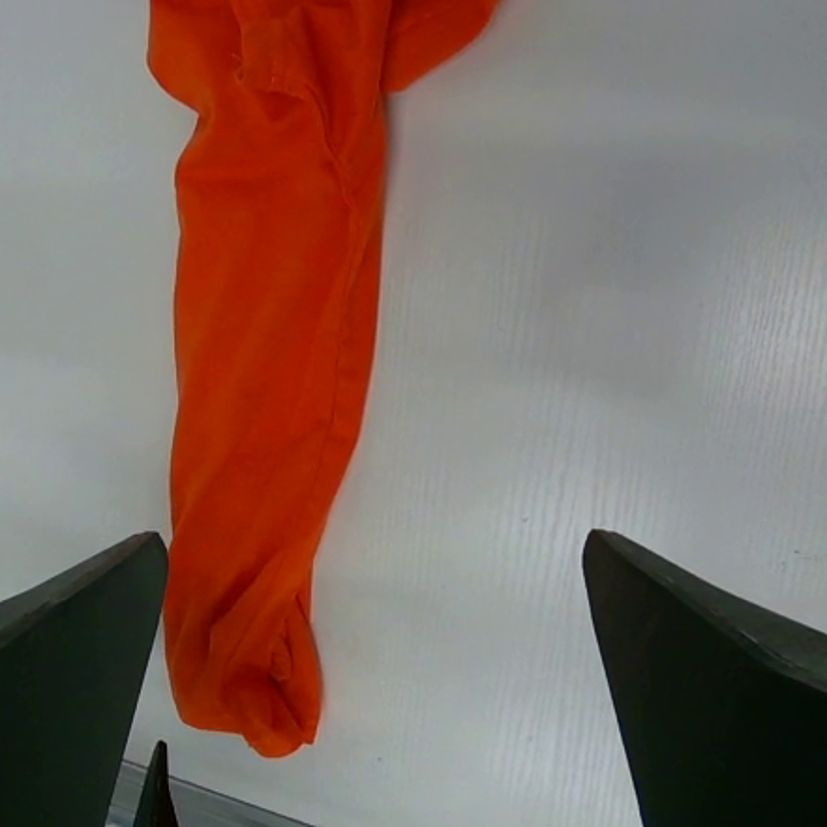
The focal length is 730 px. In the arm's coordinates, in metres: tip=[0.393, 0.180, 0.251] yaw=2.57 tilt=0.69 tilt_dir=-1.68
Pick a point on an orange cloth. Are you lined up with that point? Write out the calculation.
Orange cloth: at (284, 79)
Spot straight below the gripper: (543, 372)
Error right in the picture ≈ -0.107 m
Error up in the picture ≈ 0.129 m
Picture right, in the arm's axes = (cos(yaw), sin(yaw)) = (cos(2.57), sin(2.57)) = (-0.841, 0.541)
Picture up, in the arm's axes = (-sin(yaw), cos(yaw)) = (-0.541, -0.841)
Move = error right × picture right + error up × picture up = -0.107 × (-0.841, 0.541) + 0.129 × (-0.541, -0.841) = (0.020, -0.166) m
New position = tip + move = (0.393, 0.180) + (0.020, -0.166) = (0.413, 0.014) m
Length of the move = √(0.020² + (-0.166)²) = 0.167 m
Lined up (within 0.02 m)? 0.167 ≥ 0.02, so no
